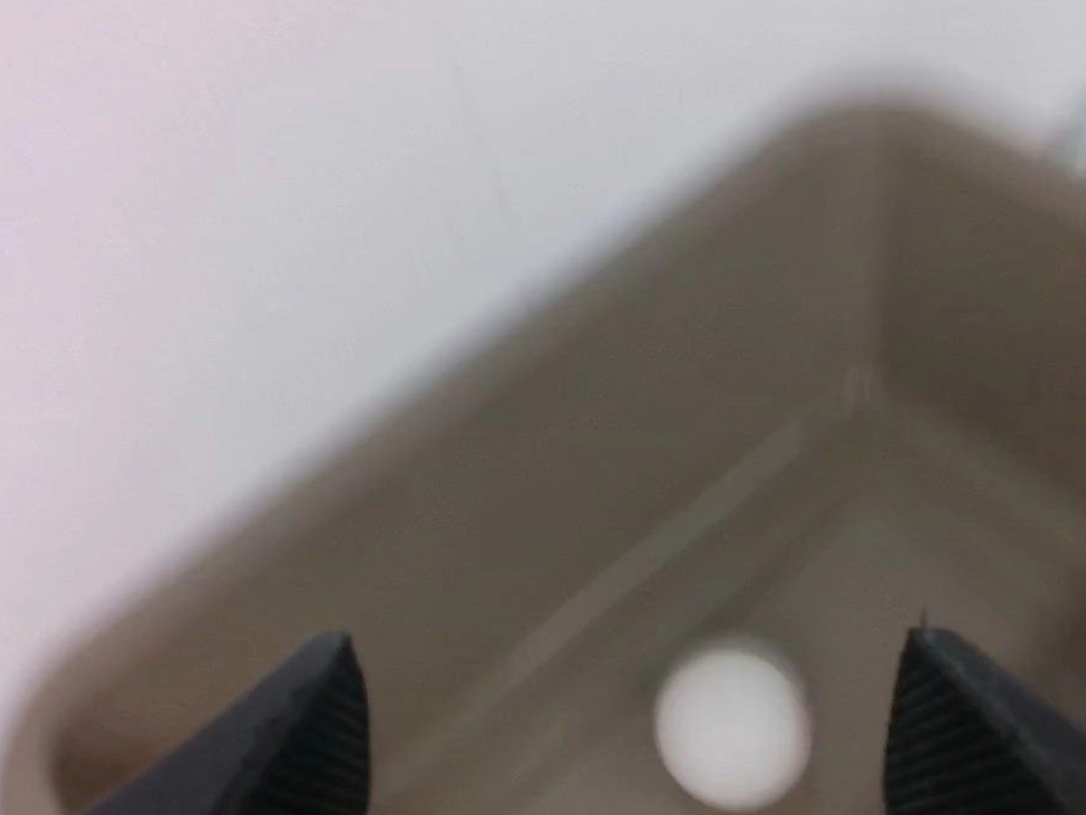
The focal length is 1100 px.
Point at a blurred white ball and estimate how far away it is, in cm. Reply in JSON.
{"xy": [731, 725], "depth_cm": 27.8}
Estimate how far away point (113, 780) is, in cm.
22.8
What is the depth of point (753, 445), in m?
0.335
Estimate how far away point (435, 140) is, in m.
0.248
